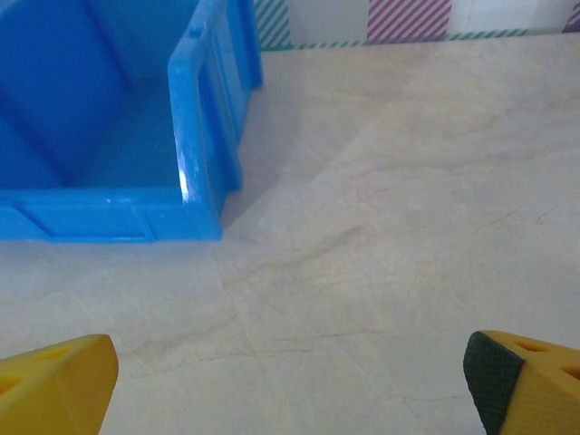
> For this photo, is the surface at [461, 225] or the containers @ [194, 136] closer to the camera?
the containers @ [194, 136]
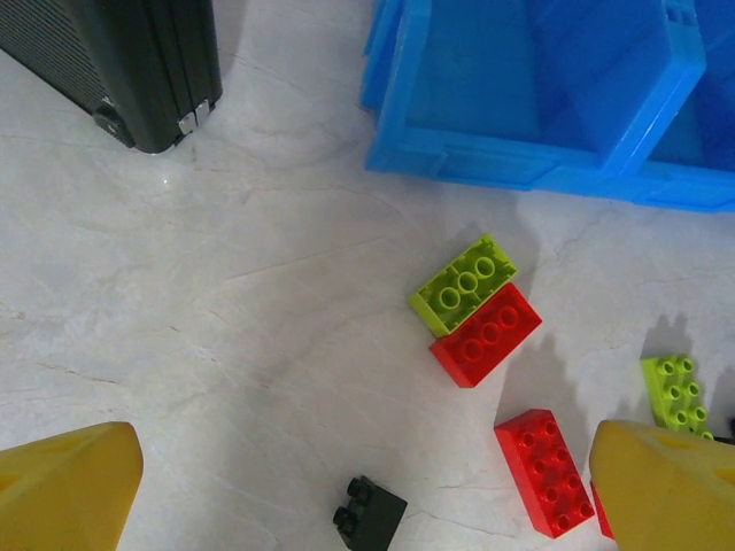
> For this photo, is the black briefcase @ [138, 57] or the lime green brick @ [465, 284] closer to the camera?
the black briefcase
